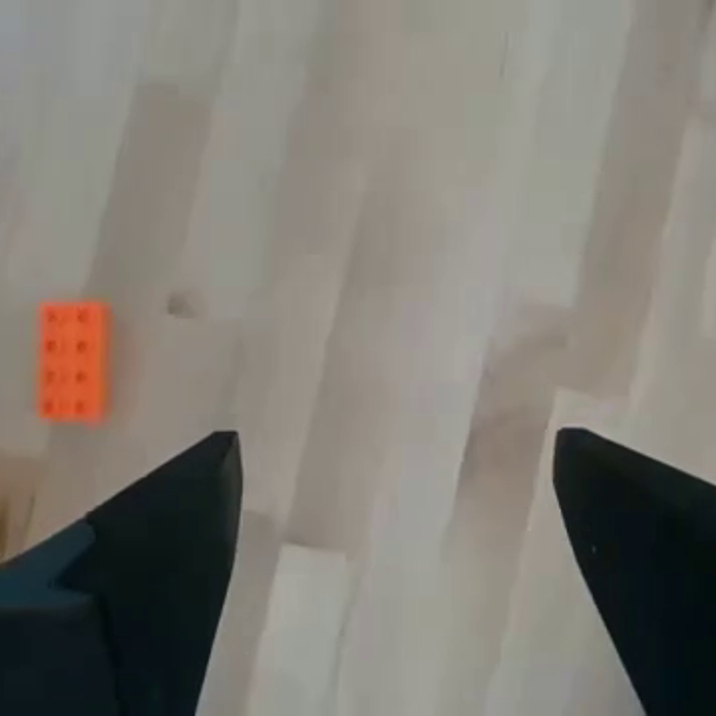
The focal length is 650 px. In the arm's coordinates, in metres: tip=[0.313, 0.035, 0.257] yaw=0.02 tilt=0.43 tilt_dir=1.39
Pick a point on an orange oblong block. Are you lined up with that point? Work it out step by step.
Orange oblong block: pixel (74, 327)
Spot straight below the gripper: (307, 420)
Error right in the picture ~ -0.127 m
Error up in the picture ~ 0.050 m
Picture right, in the arm's axes = (cos(yaw), sin(yaw)) = (cos(0.02), sin(0.02)) = (1.000, 0.020)
Picture up, in the arm's axes = (-sin(yaw), cos(yaw)) = (-0.020, 1.000)
Move = error right * picture right + error up * picture up = -0.127 * (1.000, 0.020) + 0.050 * (-0.020, 1.000) = (-0.128, 0.047) m
New position = tip + move = (0.313, 0.035) + (-0.128, 0.047) = (0.185, 0.082) m
Length of the move = sqrt((-0.128)**2 + 0.047**2) = 0.136 m
Lined up (within 0.02 m)? 0.136 >= 0.02, so no
